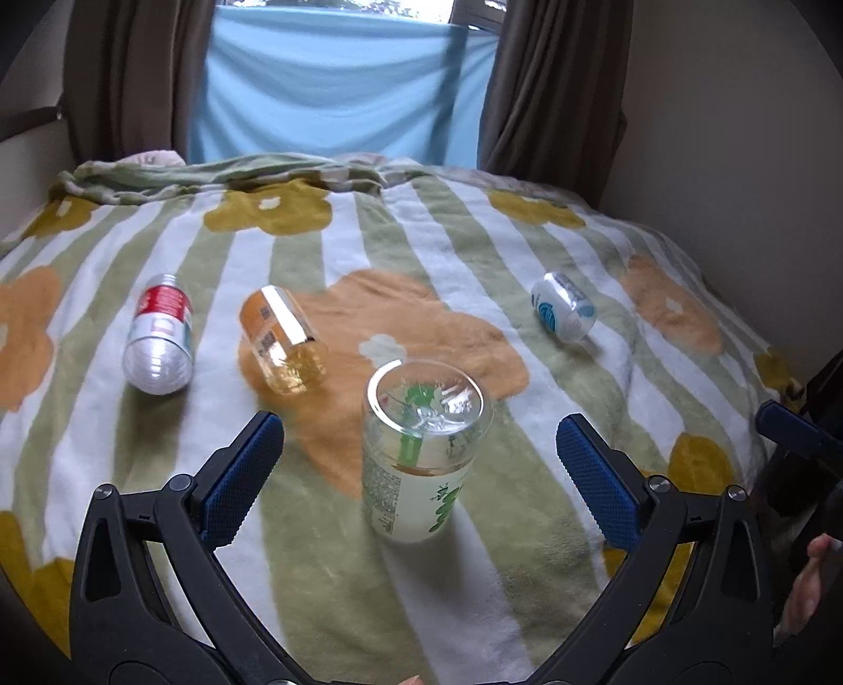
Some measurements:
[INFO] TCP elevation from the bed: 10.2 cm
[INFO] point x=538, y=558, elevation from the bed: 0.0 cm
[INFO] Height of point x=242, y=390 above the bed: 0.0 cm
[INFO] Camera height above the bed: 20.9 cm
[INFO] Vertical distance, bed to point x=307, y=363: 2.1 cm
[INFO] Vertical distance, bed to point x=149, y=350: 5.0 cm
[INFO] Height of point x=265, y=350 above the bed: 3.8 cm
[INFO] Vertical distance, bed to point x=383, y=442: 8.5 cm
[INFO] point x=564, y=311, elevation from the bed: 3.9 cm
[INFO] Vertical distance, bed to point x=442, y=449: 8.8 cm
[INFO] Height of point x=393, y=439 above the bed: 9.0 cm
